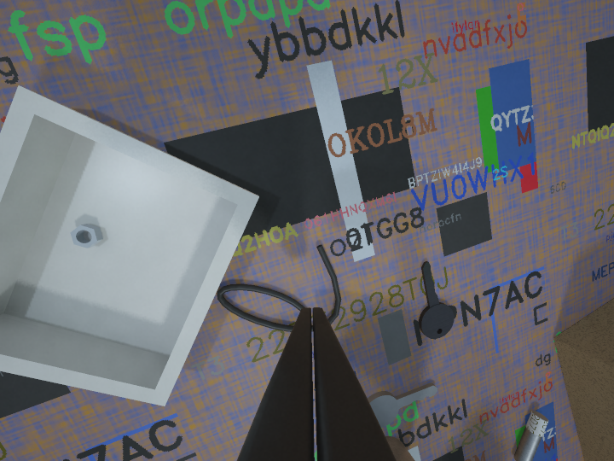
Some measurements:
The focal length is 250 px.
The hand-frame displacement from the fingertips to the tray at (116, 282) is 3.9 inches left, 0.6 inches up and 0.2 inches forward.
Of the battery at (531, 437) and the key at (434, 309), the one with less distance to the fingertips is the key.
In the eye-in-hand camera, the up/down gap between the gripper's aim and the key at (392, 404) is 3.5 inches down.
